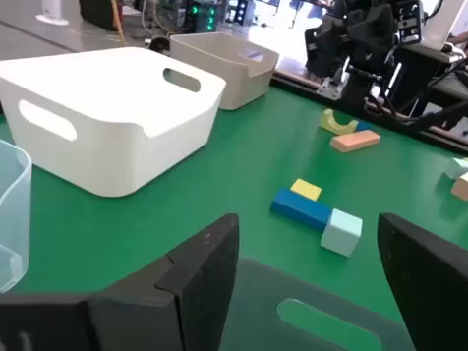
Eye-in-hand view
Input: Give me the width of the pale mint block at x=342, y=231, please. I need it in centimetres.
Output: 3.1 cm
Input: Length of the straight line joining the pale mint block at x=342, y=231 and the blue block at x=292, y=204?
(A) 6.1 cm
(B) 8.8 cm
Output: (A) 6.1 cm
